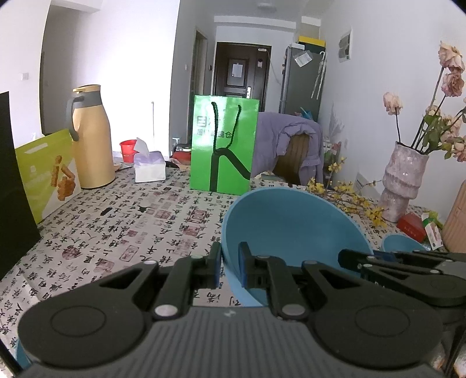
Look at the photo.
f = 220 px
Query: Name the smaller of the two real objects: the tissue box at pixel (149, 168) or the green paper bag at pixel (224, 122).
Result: the tissue box
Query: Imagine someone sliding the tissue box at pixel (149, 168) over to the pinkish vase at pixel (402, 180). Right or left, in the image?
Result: right
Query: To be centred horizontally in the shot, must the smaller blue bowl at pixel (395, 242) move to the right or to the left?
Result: left
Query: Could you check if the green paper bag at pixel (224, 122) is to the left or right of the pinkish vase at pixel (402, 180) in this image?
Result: left
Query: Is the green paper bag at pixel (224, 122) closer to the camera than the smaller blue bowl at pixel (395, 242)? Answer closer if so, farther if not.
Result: farther
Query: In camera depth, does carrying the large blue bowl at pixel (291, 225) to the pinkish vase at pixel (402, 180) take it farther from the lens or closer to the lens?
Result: farther
